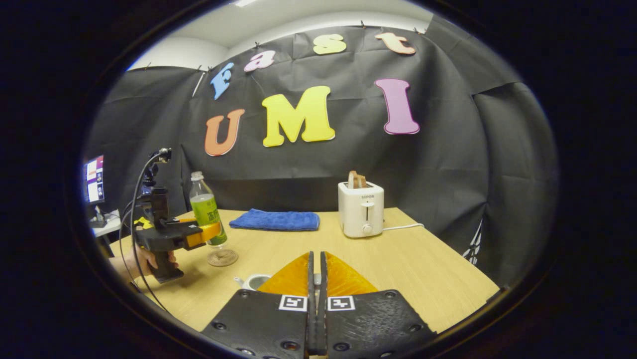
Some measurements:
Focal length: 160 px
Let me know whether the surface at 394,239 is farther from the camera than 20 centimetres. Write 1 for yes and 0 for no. 1
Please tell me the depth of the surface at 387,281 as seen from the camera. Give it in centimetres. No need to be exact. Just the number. 24
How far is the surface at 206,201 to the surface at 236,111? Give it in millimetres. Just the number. 749
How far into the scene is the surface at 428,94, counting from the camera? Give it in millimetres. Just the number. 493
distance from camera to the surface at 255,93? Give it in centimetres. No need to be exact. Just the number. 72
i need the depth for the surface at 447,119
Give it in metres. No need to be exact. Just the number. 0.49
